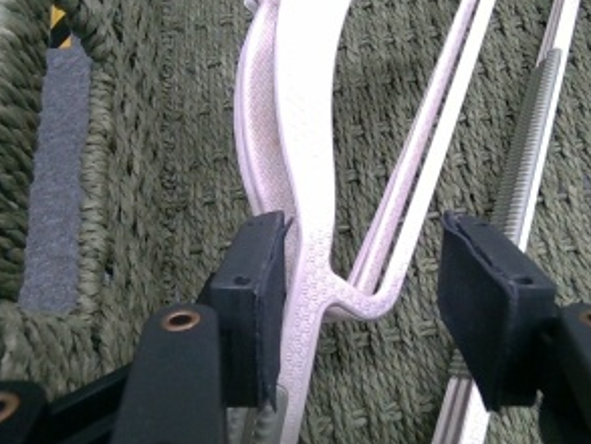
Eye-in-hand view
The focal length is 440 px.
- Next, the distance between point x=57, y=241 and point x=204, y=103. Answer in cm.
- 78 cm
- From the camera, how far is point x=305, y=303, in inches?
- 4 in
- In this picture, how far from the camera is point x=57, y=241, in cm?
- 87 cm
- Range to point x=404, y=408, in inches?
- 7 in
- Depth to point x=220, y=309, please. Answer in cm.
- 7 cm
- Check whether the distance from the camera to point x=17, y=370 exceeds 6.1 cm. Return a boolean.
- True
